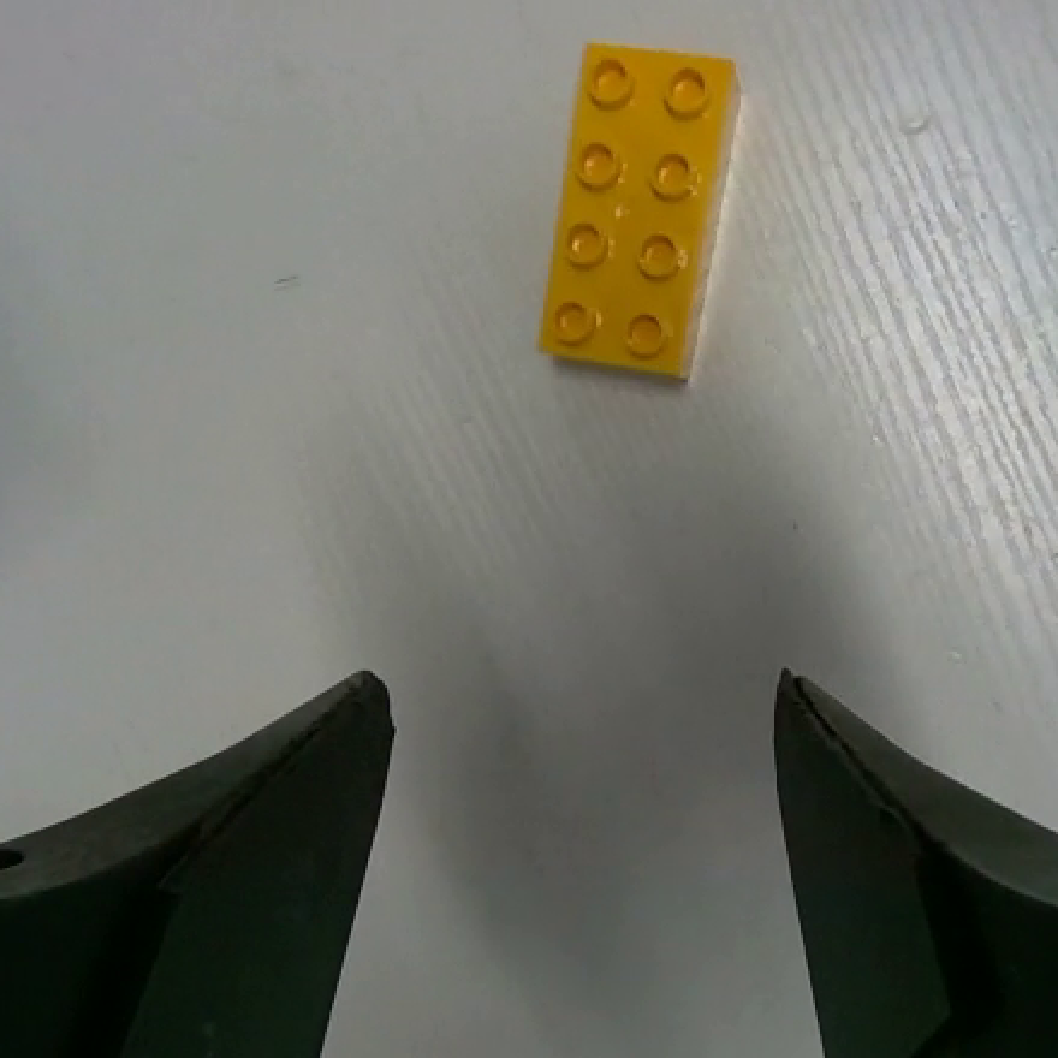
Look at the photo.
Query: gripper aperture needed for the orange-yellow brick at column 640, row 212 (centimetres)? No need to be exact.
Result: approximately 3 cm
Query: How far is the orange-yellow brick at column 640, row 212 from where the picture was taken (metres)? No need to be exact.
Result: approximately 0.19 m
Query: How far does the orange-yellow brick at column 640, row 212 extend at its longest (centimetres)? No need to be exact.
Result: approximately 6 cm
